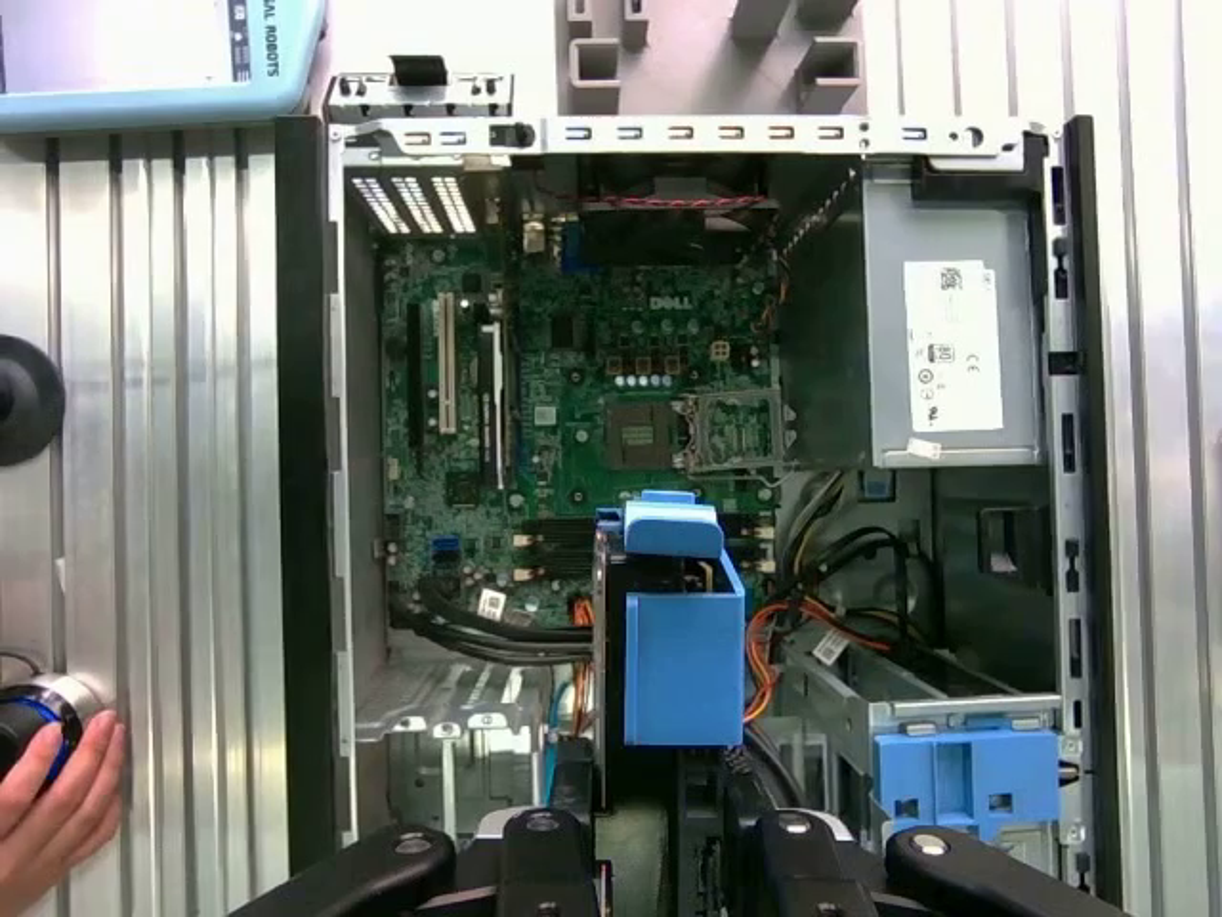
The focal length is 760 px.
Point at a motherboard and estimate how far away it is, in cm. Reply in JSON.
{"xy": [558, 386], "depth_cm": 47.4}
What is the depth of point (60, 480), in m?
0.48
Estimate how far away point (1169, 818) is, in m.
0.51
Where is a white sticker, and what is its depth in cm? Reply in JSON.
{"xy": [948, 295], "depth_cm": 34.3}
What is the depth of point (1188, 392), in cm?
51.2
